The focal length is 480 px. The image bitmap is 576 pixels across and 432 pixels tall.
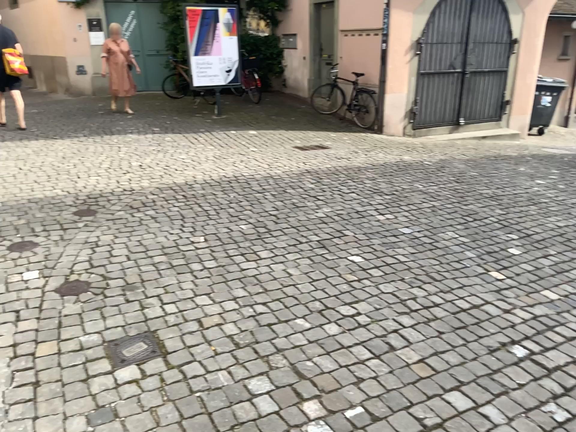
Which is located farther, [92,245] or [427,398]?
[92,245]

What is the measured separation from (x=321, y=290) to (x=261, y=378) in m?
0.92

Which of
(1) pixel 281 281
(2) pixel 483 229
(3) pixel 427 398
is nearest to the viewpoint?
(3) pixel 427 398

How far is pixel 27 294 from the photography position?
2736mm

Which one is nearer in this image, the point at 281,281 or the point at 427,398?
the point at 427,398

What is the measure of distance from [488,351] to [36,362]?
215cm

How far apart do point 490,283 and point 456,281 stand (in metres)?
0.22

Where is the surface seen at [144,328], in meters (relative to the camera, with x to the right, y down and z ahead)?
(-0.71, 0.57, 2.44)

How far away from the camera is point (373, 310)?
8.85 ft

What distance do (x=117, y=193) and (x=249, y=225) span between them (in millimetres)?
1491

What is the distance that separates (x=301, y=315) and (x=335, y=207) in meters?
2.03

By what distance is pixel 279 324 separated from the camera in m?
2.52

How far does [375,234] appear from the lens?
388cm

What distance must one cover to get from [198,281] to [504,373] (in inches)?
68.6

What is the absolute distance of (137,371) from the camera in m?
2.12

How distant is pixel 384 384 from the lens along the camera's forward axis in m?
2.10

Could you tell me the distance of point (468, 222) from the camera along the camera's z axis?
14.0 ft

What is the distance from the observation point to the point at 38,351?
222 cm

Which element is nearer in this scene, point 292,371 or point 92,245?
point 292,371

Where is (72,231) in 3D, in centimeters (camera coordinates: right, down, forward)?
(-162, 12, 366)

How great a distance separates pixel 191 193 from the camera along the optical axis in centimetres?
466

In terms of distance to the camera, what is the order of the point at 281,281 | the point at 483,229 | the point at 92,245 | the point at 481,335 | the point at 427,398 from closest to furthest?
1. the point at 427,398
2. the point at 481,335
3. the point at 281,281
4. the point at 92,245
5. the point at 483,229

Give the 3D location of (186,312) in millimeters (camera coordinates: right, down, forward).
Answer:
(-522, 522, 2588)
